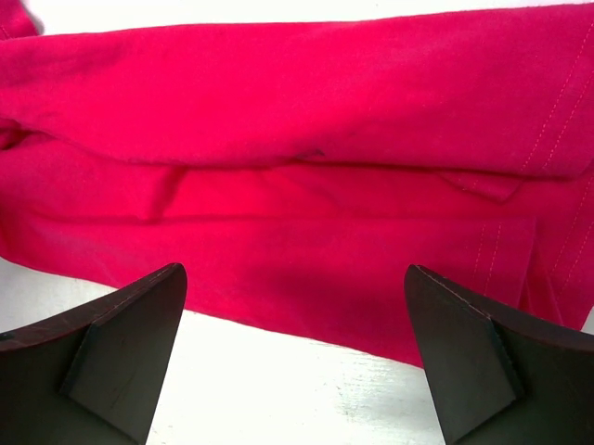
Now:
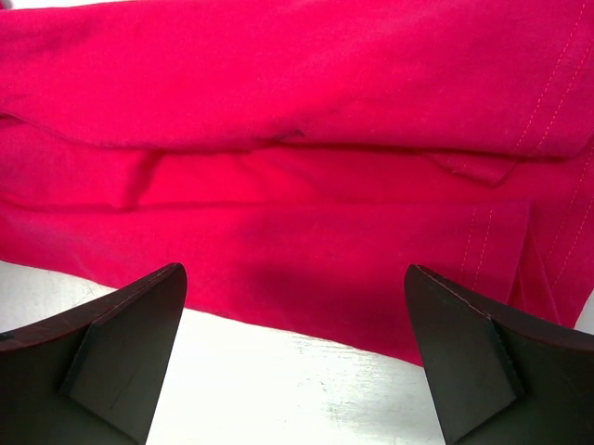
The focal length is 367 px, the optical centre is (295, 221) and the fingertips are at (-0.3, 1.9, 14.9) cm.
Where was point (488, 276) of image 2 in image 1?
[497, 287]
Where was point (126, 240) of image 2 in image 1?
[151, 250]
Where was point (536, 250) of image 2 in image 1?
[542, 264]
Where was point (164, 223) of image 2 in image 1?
[188, 235]
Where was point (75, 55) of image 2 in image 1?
[106, 77]
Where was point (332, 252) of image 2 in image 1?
[348, 262]
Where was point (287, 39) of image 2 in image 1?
[308, 64]
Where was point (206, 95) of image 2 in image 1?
[231, 116]
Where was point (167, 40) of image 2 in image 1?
[194, 64]
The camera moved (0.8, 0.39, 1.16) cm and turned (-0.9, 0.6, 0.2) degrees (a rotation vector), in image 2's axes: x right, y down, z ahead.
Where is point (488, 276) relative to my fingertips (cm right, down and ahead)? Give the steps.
Match in image 1: (497, 287)
Lens distortion: small
With the camera's turn undone = (497, 287) rotated by (0.9, -0.6, -0.2) degrees = (492, 280)
Disparity in x = 492 - 488 = 4 px, too small to triangulate
Depth ≈ 15.3 cm
Right of the camera ≈ 8.2 cm
Down from the camera ≈ 2.3 cm
Offset = (right, down, depth) - fingertips = (8.2, 2.3, 15.3) - (-0.3, 1.9, 14.9) = (8.5, 0.4, 0.4) cm
Between the fingers? no
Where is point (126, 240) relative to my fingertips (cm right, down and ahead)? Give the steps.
Match in image 1: (151, 250)
Lens distortion: small
With the camera's turn undone = (151, 250) rotated by (0.9, -0.6, -0.2) degrees = (147, 245)
Disparity in x = 147 - 126 = 21 px
Pixels from centre = 147 - 295 = -148 px
Depth = (focal length * move right - pixels from centre * move ahead) / disparity = (367 * 0.8 - (-148) * 1.16) / 21 = (293.6 - (-171.68)) / 21 = 465.28 / 21 = 22.2 cm
Right of the camera = (x - centre x) * depth / focal length = (126 - 295) * 22.2 / 367 = -10.2 cm
Down from the camera = (y - centre y) * depth / focal length = (240 - 221) * 22.2 / 367 = 1.1 cm
Offset = (right, down, depth) - fingertips = (-10.2, 1.1, 22.2) - (-0.3, 1.9, 14.9) = (-9.9, -0.8, 7.3) cm
Between the fingers? no
